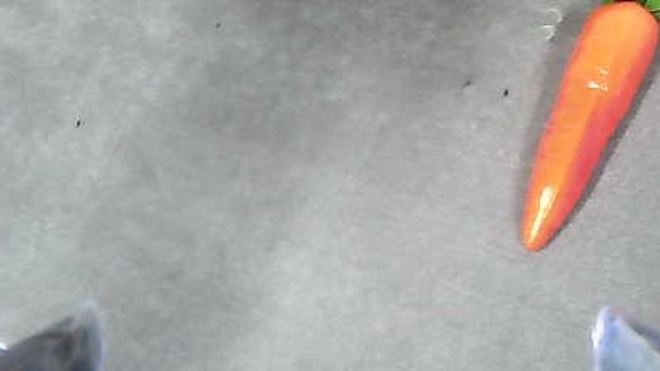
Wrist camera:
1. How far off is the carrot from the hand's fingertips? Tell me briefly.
The gap between the jaw tips and the carrot is about 29.3 centimeters.
